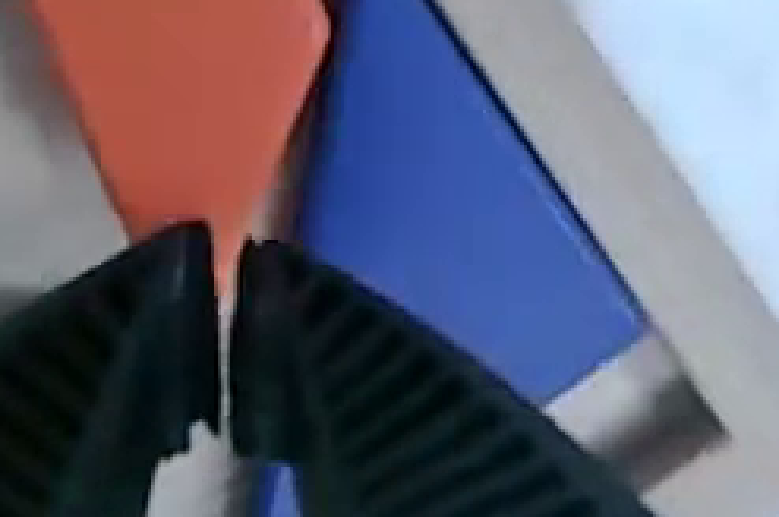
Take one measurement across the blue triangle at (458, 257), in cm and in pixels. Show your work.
Physical span ≈ 4.0 cm
Edges: (330, 70), (554, 398)
Span in pixels = √((554 − 330)² + (398 − 70)²) = 397 px
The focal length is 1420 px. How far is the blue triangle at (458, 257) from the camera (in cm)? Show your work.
Distance from the camera = focal length × physical span ÷ span in pixels = 1420 × 4.0 ÷ 397 = 14.3 cm
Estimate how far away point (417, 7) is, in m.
0.138
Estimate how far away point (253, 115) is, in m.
0.137
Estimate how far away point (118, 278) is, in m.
0.117
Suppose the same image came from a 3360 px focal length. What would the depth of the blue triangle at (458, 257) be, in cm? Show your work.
Distance from the camera = focal length × physical span ÷ span in pixels = 3360 × 4.0 ÷ 397 = 33.9 cm
